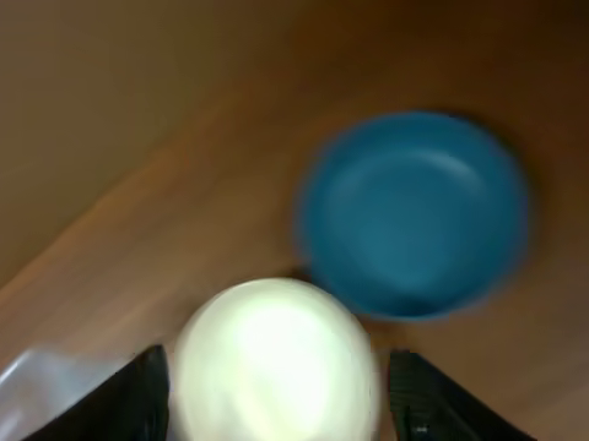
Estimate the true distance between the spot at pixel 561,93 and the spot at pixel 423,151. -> around 14.5 centimetres
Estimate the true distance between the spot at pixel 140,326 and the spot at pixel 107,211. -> around 16.8 centimetres
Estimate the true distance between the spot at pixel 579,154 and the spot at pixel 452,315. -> around 19.7 centimetres
